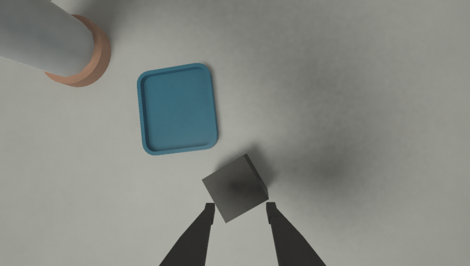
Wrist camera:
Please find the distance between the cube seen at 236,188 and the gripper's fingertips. 4.1 cm
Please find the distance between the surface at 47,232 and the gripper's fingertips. 28.5 cm
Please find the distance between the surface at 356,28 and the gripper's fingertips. 23.9 cm
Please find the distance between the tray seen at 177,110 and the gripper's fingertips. 15.2 cm
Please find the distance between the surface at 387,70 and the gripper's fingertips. 22.5 cm
